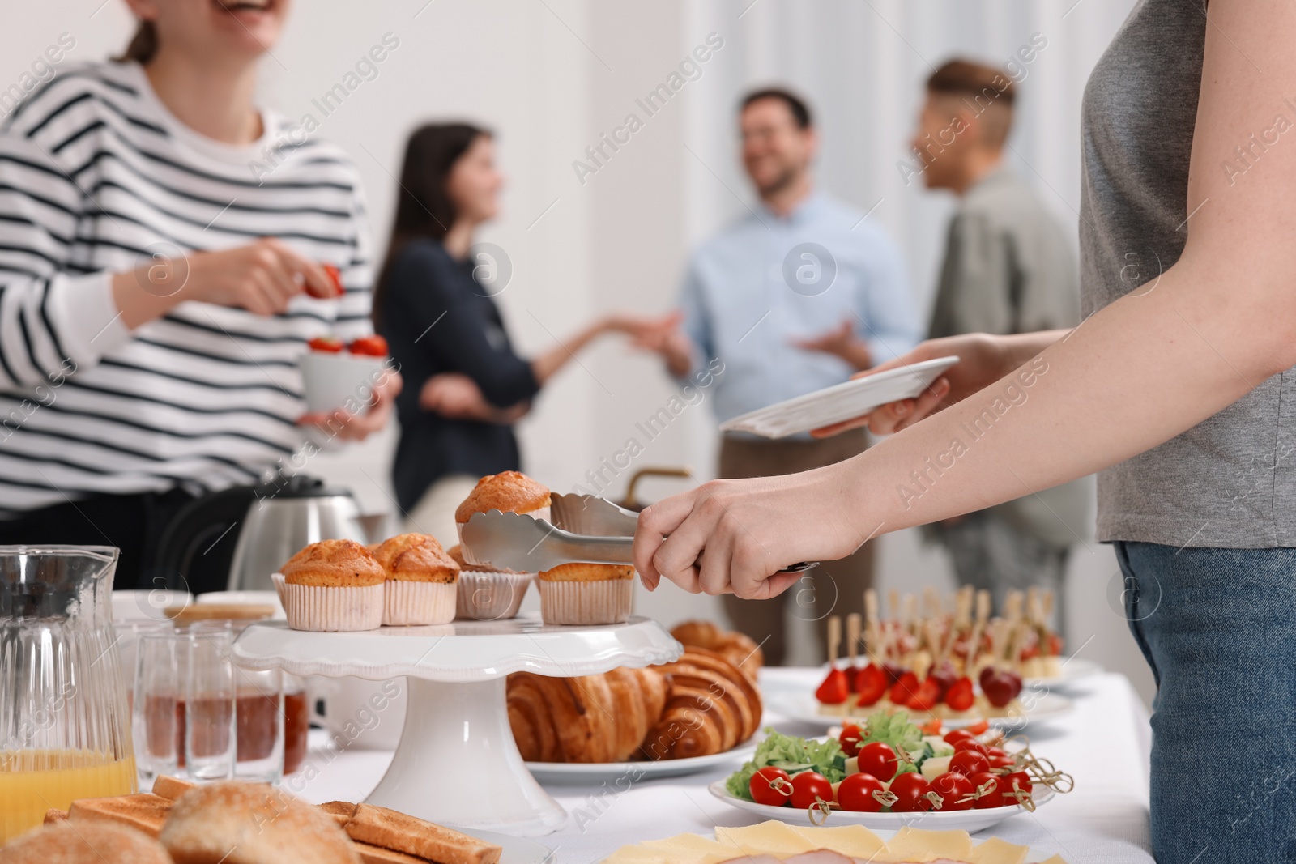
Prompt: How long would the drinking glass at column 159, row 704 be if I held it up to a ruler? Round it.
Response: Around 11cm, longest side.

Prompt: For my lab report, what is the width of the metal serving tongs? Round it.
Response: Approximately 4cm.

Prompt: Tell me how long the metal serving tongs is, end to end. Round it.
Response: Estimated 22cm.

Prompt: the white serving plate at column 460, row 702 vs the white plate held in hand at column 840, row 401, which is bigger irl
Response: That's the white serving plate.

